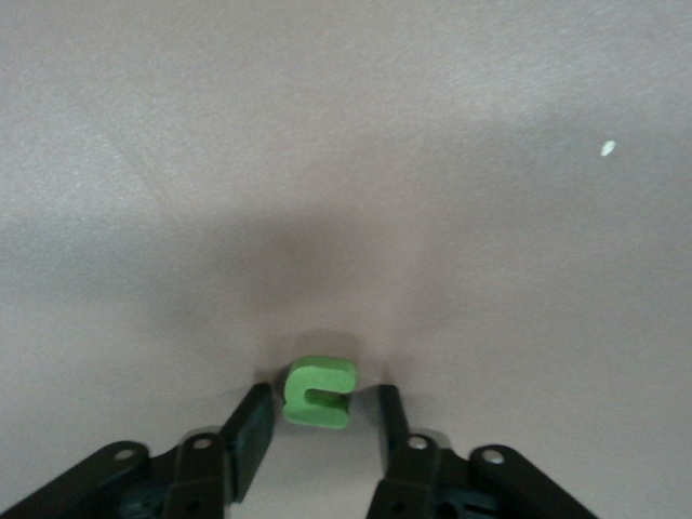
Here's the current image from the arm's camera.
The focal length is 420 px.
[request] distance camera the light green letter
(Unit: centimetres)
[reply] 15.2 cm
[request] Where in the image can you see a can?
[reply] Not in view
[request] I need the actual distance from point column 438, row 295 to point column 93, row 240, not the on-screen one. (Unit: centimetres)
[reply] 11.8 cm
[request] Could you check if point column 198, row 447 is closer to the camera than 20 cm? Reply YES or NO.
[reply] YES
